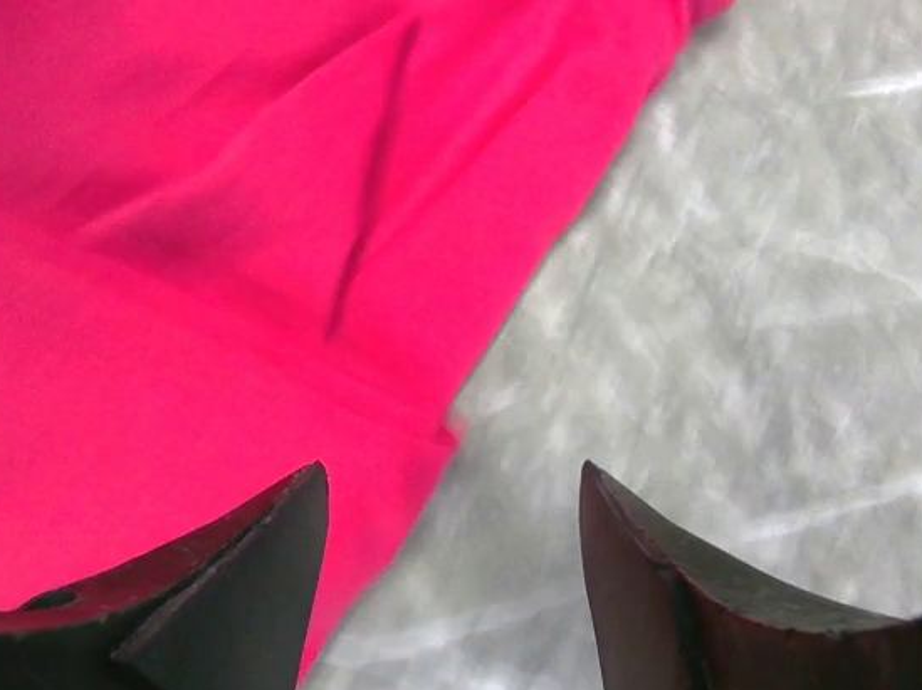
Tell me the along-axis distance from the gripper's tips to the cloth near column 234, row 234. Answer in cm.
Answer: ~7.5cm
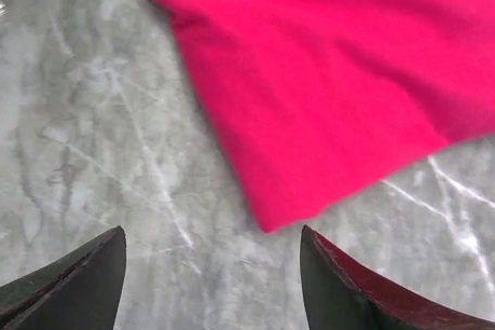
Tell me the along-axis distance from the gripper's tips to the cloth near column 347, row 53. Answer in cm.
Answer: ~10.4cm
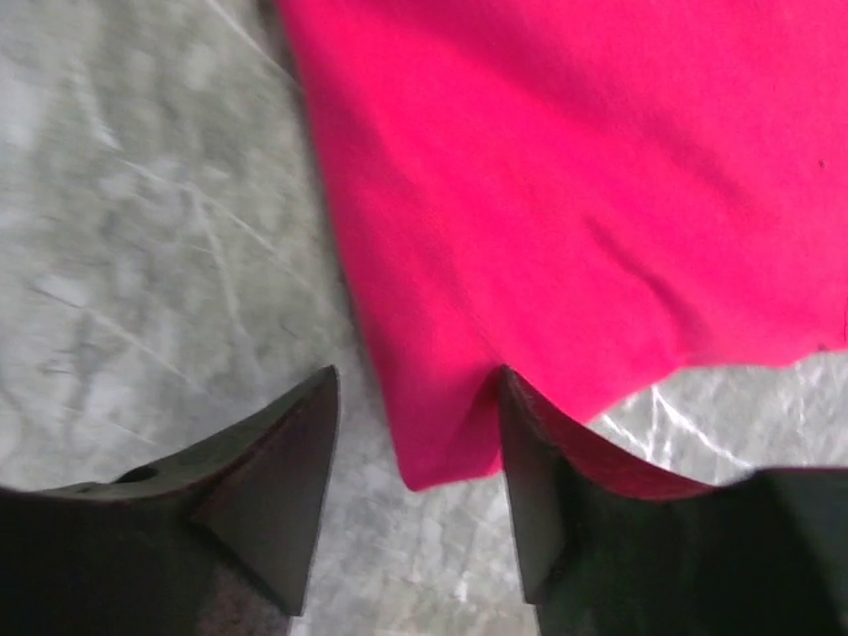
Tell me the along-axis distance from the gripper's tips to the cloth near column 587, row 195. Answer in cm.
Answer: ~4.0cm
